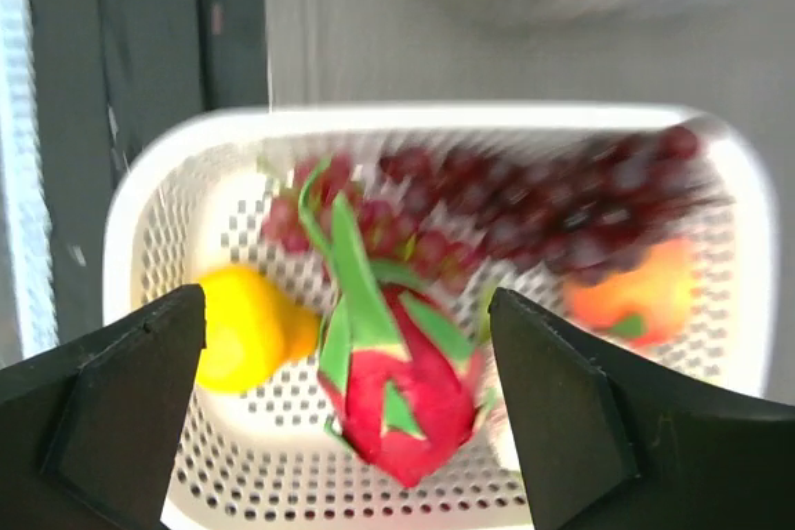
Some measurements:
fingertips to the pink dragon fruit along approach axis: 41 millimetres
lateral correction for the white basket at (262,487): Left
required lateral move for the pink dragon fruit: Right
forward reach from fingertips to the white basket: 12 millimetres
